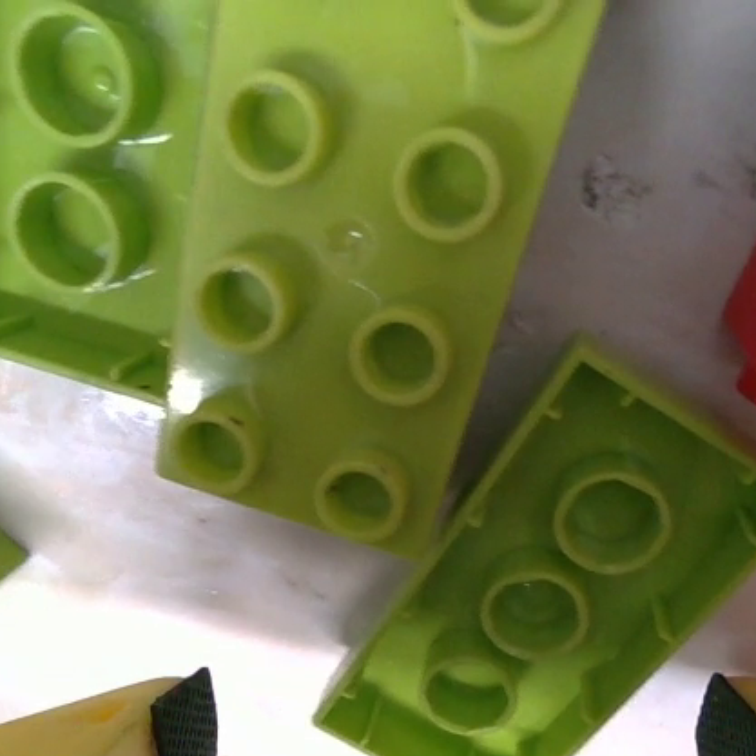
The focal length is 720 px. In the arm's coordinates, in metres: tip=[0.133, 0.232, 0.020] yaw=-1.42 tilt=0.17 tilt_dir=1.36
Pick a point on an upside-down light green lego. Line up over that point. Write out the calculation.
Upside-down light green lego: pixel (568, 571)
Where the gripper would land: (459, 690)
Error right in the picture ≈ 0.013 m
Error up in the picture ≈ 0.019 m
Picture right, in the arm's axes = (cos(yaw), sin(yaw)) = (cos(-1.42), sin(-1.42)) = (0.150, -0.989)
Picture up, in the arm's axes = (-sin(yaw), cos(yaw)) = (0.989, 0.150)
Move = error right · picture right + error up · picture up = 0.013 · (0.150, -0.989) + 0.019 · (0.989, 0.150) = (0.021, -0.010) m
New position = tip + move = (0.133, 0.232) + (0.021, -0.010) = (0.154, 0.222) m
Length of the move = √(0.021² + (-0.010)²) = 0.023 m
Lined up already (within 0.02 m)? 0.023 ≥ 0.02, so no
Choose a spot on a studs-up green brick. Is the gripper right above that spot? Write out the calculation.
Studs-up green brick: pixel (368, 254)
Where the gripper would land: (459, 690)
Error right in the picture ≈ -0.008 m
Error up in the picture ≈ 0.059 m
Picture right, in the arm's axes = (cos(yaw), sin(yaw)) = (cos(-1.42), sin(-1.42)) = (0.150, -0.989)
Picture up, in the arm's axes = (-sin(yaw), cos(yaw)) = (0.989, 0.150)
Move = error right · picture right + error up · picture up = -0.008 · (0.150, -0.989) + 0.059 · (0.989, 0.150) = (0.057, 0.017) m
New position = tip + move = (0.133, 0.232) + (0.057, 0.017) = (0.190, 0.249) m
Length of the move = √(0.057² + 0.017²) = 0.059 m
Lined up (within 0.02 m)? 0.059 ≥ 0.02, so no
